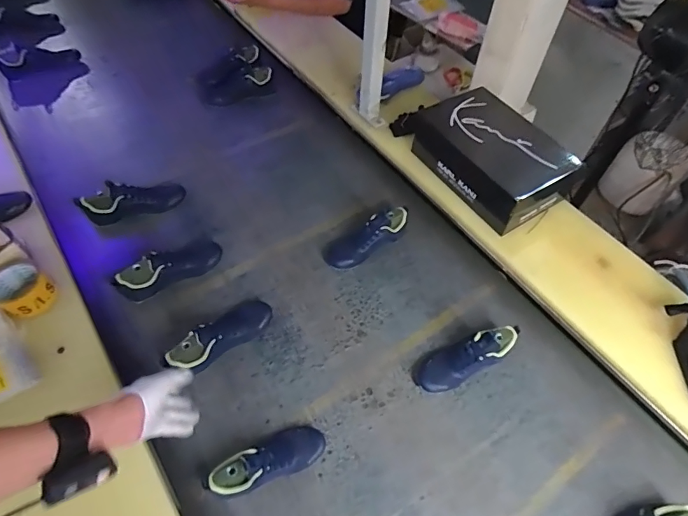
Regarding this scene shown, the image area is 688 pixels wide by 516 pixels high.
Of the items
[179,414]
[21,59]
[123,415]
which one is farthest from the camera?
[21,59]

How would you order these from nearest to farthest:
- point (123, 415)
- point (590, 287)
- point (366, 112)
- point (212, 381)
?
point (123, 415)
point (212, 381)
point (590, 287)
point (366, 112)

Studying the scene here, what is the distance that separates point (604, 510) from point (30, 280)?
113.1cm

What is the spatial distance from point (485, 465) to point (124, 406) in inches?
23.36

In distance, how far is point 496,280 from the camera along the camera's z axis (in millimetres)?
957

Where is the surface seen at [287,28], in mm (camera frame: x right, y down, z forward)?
(-188, -779, 1503)

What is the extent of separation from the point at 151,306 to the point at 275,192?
429 millimetres

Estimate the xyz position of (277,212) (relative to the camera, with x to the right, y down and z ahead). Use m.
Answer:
(-0.169, -0.117, 1.125)

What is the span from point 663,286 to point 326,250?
73.6cm

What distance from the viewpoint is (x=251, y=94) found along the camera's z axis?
51.81 inches

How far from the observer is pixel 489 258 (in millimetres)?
987

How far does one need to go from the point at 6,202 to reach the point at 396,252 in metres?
0.870

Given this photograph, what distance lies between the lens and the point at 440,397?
807 millimetres

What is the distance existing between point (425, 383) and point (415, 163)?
0.585 meters

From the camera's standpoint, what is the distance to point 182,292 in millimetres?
936

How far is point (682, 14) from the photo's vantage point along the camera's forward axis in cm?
96.6

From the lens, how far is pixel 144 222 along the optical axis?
3.405ft

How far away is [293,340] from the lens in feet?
2.856

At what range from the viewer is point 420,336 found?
2.898ft

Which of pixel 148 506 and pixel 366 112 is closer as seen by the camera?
pixel 148 506

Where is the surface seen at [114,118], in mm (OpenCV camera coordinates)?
(-656, -398, 1290)

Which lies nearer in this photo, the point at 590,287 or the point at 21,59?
the point at 590,287

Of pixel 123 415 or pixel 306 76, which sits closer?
pixel 123 415
